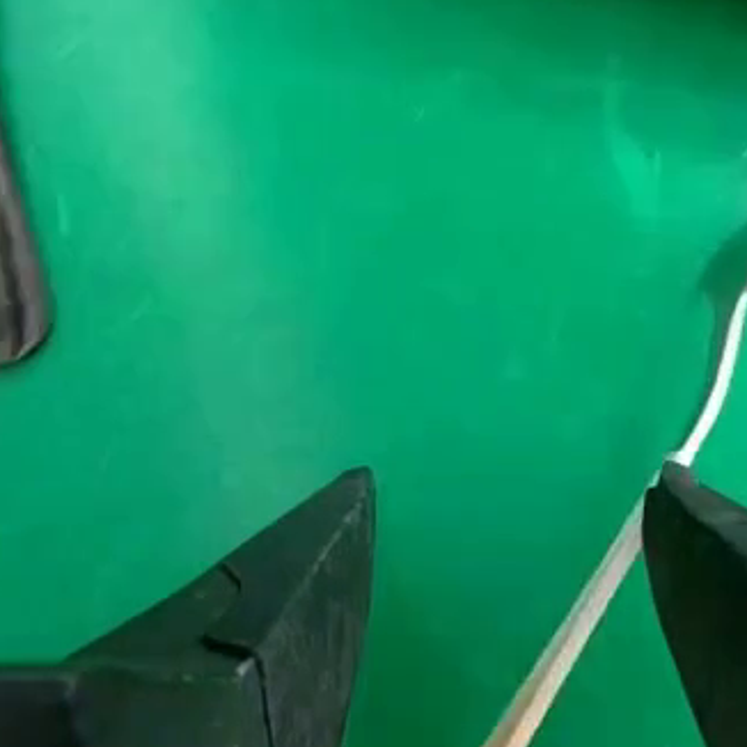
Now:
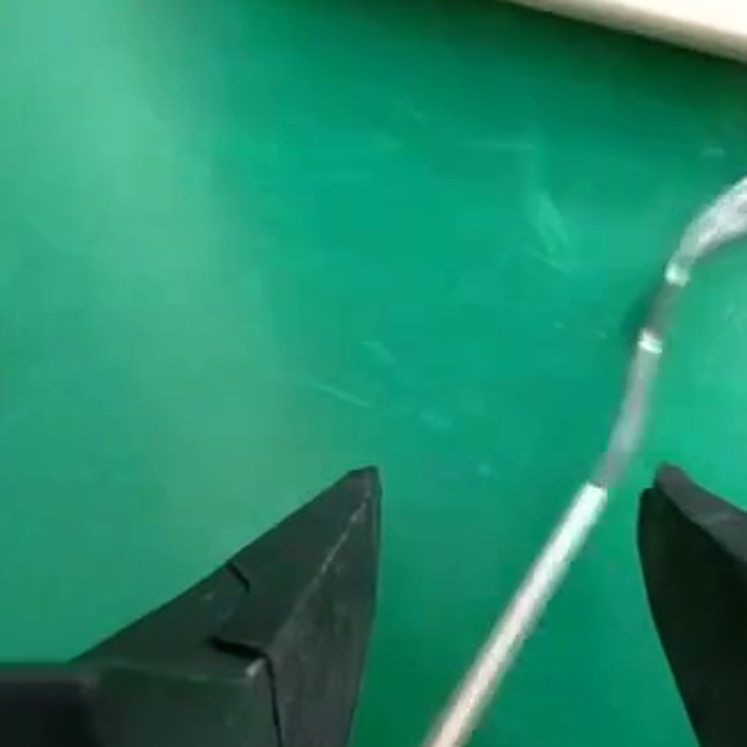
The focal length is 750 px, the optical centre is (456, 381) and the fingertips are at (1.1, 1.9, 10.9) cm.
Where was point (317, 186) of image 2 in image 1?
[385, 125]
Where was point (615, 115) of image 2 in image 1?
[701, 52]
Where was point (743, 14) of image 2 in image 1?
out of view
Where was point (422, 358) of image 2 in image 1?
[496, 307]
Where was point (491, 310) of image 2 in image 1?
[568, 257]
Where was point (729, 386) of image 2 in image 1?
out of view
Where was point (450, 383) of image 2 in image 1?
[525, 333]
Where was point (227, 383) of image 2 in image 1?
[293, 329]
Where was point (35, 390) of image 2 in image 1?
[99, 328]
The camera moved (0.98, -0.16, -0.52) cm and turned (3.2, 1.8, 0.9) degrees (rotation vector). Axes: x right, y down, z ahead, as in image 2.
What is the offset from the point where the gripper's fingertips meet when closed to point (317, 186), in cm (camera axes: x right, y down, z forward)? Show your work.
In image 1: (385, 125)
Lens distortion: small
Without the rotation = (385, 125) rotated by (-3.2, -1.8, -0.9) degrees = (359, 171)
Shift in x = 359 - 317 = 42 px
Pixels from centre = 359 - 456 = -97 px
Depth = (focal length * move right - pixels from centre * move ahead) / shift = (750 * 0.98 - (-97) * (-0.52)) / 42 = (735 - 50.44) / 42 = 684.56 / 42 = 16.3 cm
Right of the camera = (x - centre x) * depth / focal length = (317 - 456) * 16.3 / 750 = -3.0 cm
Down from the camera = (y - centre y) * depth / focal length = (186 - 381) * 16.3 / 750 = -4.2 cm
From the fingertips = (right, down, depth) - fingertips = (-3.0, -4.2, 16.3) - (1.1, 1.9, 10.9) = (-4.1, -6.1, 5.4) cm
Is that point where the fingertips would close? no
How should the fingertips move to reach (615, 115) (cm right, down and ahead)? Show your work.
In image 1: (701, 52)
Lens distortion: small
Without the rotation = (701, 52) rotated by (-3.2, -1.8, -0.9) degrees = (665, 100)
Shift in x = 665 - 615 = 50 px
Pixels from centre = 665 - 456 = 209 px
Depth = (focal length * move right - pixels from centre * move ahead) / shift = (750 * 0.98 - 209 * (-0.52)) / 50 = (735 - (-108.68)) / 50 = 843.68 / 50 = 16.9 cm
Right of the camera = (x - centre x) * depth / focal length = (615 - 456) * 16.9 / 750 = 3.6 cm
Down from the camera = (y - centre y) * depth / focal length = (115 - 381) * 16.9 / 750 = -6.0 cm
From the fingertips = (right, down, depth) - fingertips = (3.6, -6.0, 16.9) - (1.1, 1.9, 10.9) = (2.5, -7.9, 6.0) cm
Is that point where the fingertips would close? no
